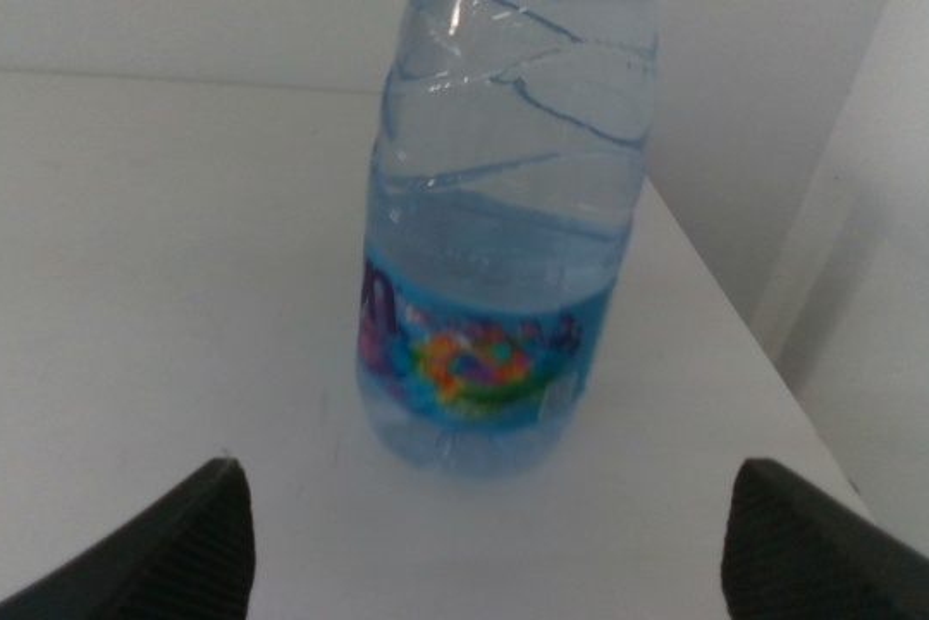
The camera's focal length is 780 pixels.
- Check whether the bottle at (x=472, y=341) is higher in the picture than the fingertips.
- yes
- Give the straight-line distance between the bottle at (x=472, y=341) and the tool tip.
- approximately 0.061m
